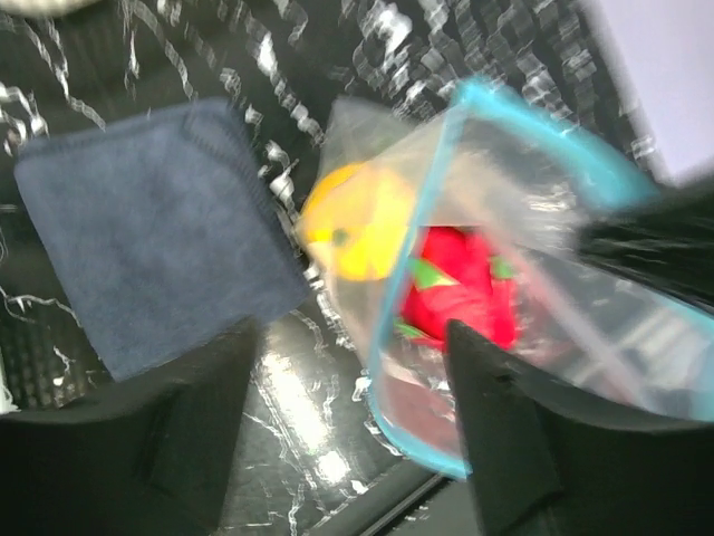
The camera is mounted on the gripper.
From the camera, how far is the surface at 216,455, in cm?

10.2

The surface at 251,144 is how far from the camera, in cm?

34.8

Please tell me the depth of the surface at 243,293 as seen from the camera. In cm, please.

31.9

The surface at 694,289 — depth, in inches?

5.2

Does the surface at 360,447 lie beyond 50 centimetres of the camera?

No

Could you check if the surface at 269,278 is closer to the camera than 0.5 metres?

Yes

